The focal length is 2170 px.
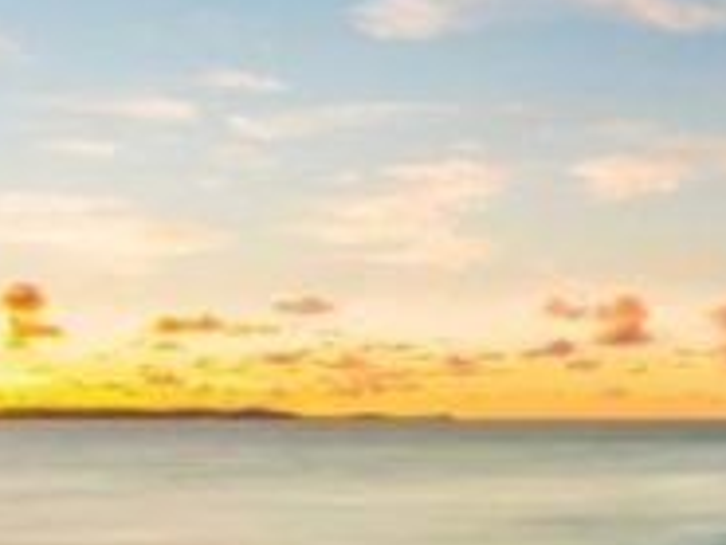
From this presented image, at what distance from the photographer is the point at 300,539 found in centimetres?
4026

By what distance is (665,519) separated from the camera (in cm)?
4352

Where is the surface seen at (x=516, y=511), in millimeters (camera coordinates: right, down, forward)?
(3438, 5350, 48406)

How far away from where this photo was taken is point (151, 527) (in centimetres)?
4667

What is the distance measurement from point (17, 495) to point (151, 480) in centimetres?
1315

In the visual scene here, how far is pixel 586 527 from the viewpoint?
4130 centimetres

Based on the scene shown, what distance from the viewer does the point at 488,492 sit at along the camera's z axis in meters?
61.3

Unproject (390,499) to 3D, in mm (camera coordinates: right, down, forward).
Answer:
(764, 6036, 57749)

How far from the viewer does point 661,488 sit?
6091 centimetres

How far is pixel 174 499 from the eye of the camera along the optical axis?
201 ft

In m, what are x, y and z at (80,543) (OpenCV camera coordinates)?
(-5.28, 5.10, 41.56)

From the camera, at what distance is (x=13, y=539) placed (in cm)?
4377

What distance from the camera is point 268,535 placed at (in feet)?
137
